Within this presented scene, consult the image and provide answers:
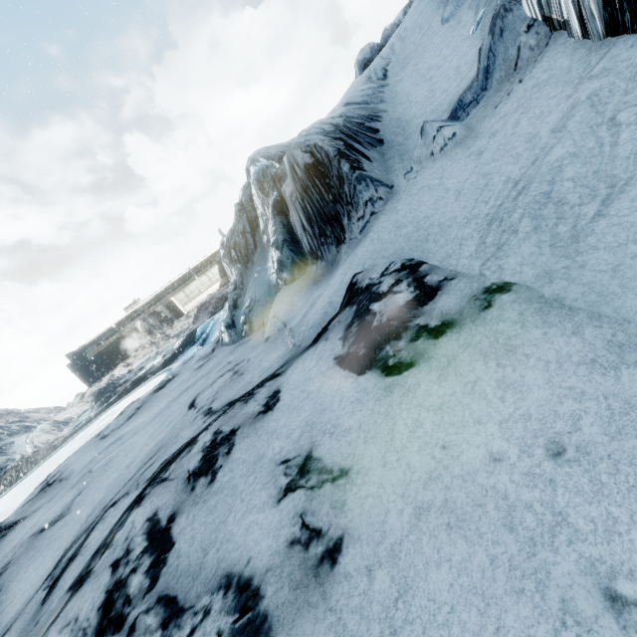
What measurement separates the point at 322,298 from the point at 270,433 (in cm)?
342

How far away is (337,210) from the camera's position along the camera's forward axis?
22.7 ft

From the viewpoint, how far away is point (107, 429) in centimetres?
1140

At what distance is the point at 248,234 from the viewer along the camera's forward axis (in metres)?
11.4

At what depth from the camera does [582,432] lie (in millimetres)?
1649

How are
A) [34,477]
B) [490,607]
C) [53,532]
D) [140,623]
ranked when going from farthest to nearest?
[34,477] → [53,532] → [140,623] → [490,607]

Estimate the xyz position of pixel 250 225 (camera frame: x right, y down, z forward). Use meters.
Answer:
(-2.47, -3.37, 11.52)

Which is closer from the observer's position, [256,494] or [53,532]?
[256,494]

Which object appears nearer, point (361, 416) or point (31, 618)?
point (361, 416)

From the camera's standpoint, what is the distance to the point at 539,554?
1.39 metres

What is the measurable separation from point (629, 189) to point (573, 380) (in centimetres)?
170

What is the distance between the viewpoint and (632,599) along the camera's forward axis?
1.14m

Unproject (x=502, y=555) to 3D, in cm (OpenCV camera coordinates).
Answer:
(84, 109, 146)

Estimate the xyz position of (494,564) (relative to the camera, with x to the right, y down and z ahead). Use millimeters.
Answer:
(803, 1126, 1456)

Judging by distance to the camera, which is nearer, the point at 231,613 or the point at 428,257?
the point at 231,613

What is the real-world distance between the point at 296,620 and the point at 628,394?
2112mm

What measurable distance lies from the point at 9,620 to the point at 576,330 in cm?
745

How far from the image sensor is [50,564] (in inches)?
199

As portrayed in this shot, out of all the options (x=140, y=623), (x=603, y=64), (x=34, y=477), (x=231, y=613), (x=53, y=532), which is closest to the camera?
(x=231, y=613)

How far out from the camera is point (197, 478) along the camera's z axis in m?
3.24

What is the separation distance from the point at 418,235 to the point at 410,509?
12.0 ft

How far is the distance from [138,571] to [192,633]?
96 cm

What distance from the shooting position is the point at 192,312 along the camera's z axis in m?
41.0
